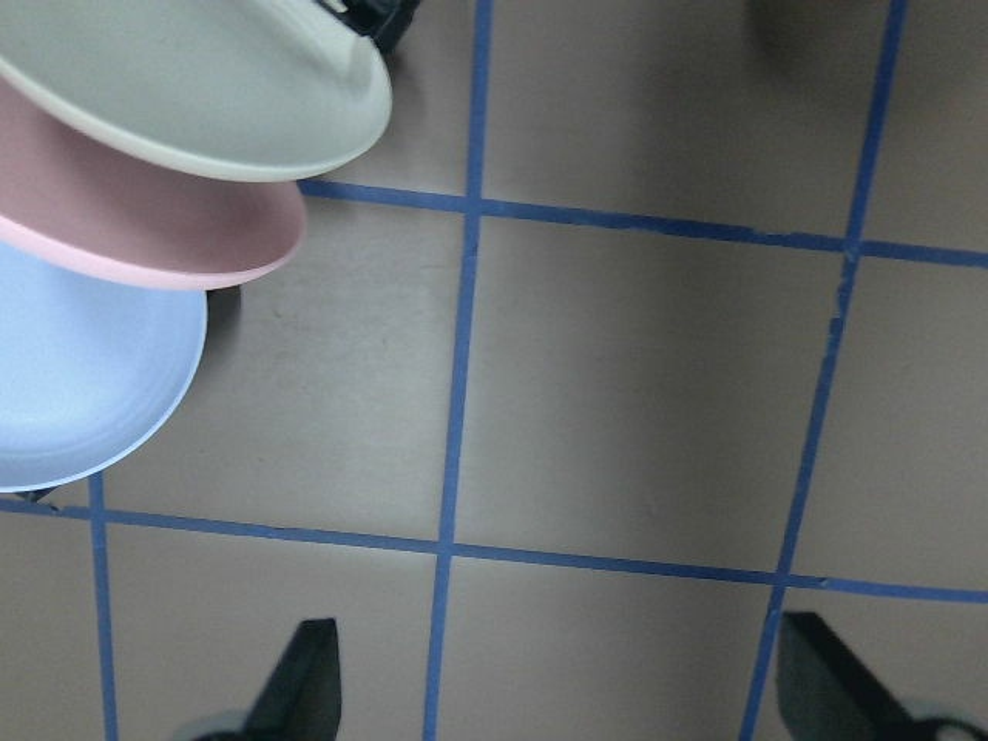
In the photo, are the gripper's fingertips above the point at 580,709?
Yes.
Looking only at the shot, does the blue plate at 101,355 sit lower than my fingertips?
No.
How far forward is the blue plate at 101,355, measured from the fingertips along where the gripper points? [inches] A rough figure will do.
Approx. 11 in.
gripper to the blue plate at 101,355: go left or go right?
Hmm, left.
